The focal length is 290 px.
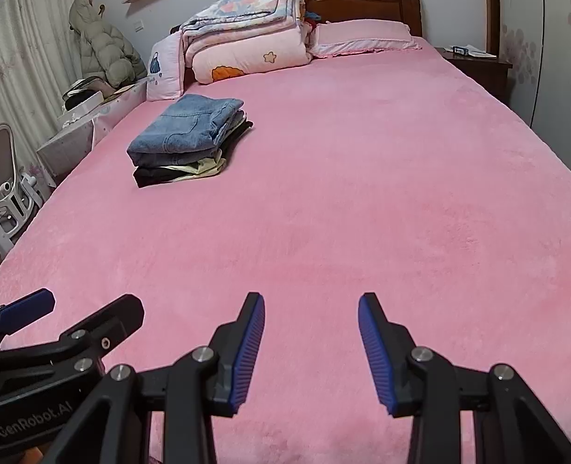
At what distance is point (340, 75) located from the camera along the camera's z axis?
1.041 meters

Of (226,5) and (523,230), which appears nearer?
(523,230)

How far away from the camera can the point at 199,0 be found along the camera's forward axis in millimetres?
1535

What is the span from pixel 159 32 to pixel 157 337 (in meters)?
2.402

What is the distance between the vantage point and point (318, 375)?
0.262 metres

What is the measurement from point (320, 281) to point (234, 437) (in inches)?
8.39

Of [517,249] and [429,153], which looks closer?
[517,249]

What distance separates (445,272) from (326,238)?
0.173 metres

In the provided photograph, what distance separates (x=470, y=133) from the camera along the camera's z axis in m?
0.539

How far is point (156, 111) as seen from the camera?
122.7cm

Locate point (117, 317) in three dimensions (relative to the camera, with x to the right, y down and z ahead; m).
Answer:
(-0.078, 0.039, 0.110)

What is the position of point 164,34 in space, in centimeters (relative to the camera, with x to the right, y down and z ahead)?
(-102.5, -157.7, 173.7)

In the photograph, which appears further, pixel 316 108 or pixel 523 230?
pixel 316 108

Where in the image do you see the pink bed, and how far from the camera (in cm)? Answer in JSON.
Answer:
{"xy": [357, 208], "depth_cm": 43.7}

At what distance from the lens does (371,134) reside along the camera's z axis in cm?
61.4

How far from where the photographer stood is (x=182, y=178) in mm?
644

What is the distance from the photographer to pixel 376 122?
658mm

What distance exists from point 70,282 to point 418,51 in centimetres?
173.1
